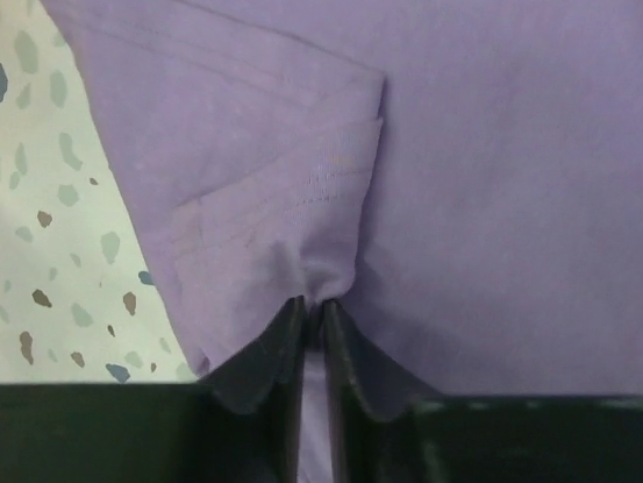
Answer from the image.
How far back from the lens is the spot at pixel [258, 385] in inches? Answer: 3.2
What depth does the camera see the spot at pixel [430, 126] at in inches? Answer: 5.6
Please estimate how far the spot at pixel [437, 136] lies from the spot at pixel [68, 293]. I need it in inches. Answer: 7.7
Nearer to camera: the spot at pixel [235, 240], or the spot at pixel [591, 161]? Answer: spot at pixel [591, 161]
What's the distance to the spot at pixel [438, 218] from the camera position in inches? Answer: 5.7
